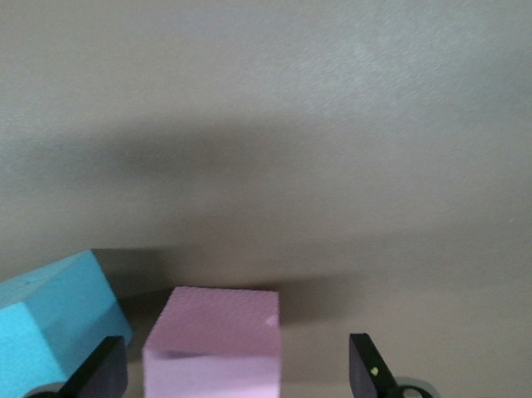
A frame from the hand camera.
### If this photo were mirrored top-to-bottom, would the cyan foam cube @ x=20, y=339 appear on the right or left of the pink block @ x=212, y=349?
left

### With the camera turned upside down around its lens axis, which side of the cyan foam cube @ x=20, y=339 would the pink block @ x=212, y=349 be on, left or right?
left

